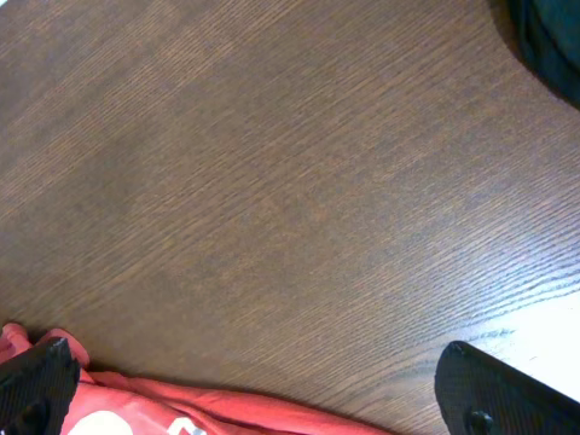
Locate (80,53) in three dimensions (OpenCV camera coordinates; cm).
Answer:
(-16.7, -13.0, 29.6)

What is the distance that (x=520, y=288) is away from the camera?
10.99 inches

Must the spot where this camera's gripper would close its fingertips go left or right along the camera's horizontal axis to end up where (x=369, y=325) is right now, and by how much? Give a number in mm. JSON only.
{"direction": "right", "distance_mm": 64}

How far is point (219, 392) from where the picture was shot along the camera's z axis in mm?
292

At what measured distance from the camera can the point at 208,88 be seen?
29.0 cm

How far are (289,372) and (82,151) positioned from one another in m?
0.234

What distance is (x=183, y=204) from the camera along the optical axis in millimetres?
293

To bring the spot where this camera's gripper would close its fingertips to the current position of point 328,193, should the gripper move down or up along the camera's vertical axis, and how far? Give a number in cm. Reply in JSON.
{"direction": "up", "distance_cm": 5.1}

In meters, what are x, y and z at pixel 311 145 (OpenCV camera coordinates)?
(0.015, -0.052, 0.286)

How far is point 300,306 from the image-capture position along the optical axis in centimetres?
28.9

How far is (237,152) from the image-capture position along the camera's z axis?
0.290 m

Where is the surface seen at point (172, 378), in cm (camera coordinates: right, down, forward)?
(-9.2, 12.5, 29.6)

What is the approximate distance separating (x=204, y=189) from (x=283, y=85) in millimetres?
96

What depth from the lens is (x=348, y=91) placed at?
11.18 inches

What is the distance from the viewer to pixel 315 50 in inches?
11.21

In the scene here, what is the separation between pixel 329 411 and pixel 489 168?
205 mm

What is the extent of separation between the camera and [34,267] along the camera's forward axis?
30.2 cm

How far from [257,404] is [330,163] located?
18.4 centimetres

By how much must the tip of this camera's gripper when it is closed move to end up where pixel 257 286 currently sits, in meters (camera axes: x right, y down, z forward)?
(-0.016, 0.017, 0.196)

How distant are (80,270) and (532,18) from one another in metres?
0.367

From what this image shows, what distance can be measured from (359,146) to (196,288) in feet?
0.522

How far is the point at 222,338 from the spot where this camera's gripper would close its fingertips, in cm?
21.1
